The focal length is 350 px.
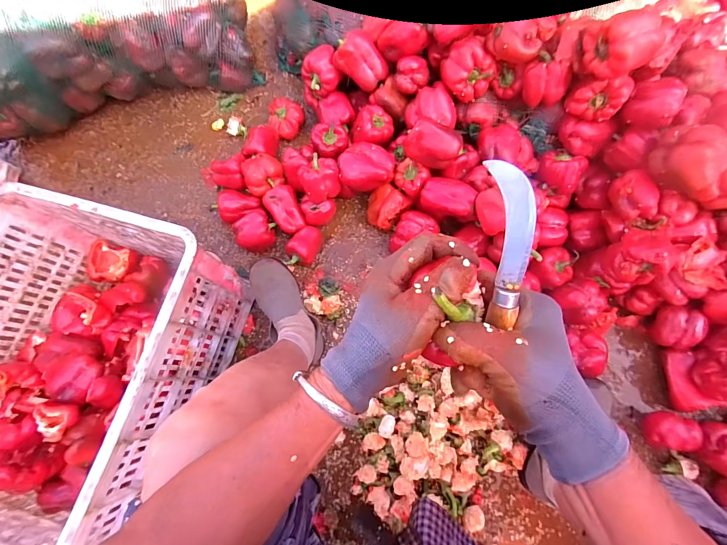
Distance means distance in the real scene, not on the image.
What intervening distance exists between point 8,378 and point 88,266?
242 millimetres

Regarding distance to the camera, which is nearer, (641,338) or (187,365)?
(187,365)

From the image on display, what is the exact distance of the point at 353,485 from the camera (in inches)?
26.85

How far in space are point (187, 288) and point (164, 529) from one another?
0.35 meters

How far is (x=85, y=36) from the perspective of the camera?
0.73 metres

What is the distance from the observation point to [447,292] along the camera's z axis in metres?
0.24

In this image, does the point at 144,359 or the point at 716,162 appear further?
the point at 716,162

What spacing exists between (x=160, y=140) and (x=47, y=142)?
302 mm

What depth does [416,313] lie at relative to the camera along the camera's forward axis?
9.52 inches

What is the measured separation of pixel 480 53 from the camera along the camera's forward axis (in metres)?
0.64

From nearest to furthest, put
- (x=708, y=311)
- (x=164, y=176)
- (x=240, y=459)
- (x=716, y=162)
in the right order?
(x=240, y=459)
(x=716, y=162)
(x=708, y=311)
(x=164, y=176)

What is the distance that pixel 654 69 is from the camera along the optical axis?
60.2 centimetres

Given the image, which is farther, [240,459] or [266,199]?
[266,199]

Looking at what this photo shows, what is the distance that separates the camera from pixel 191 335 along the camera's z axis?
58.1cm

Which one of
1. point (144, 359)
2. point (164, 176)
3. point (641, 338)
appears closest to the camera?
point (144, 359)

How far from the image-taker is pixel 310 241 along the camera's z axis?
76.4cm

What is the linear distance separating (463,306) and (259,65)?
1.00 meters

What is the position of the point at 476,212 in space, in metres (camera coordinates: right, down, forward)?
(0.216, -0.114, 0.672)

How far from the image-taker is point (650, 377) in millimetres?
731

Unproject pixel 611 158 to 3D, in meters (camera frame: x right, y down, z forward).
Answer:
(0.486, -0.223, 0.689)

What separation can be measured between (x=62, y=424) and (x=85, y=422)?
3.0 centimetres

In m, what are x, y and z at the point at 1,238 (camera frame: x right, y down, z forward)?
(-0.589, -0.055, 0.573)

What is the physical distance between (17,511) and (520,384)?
0.85m
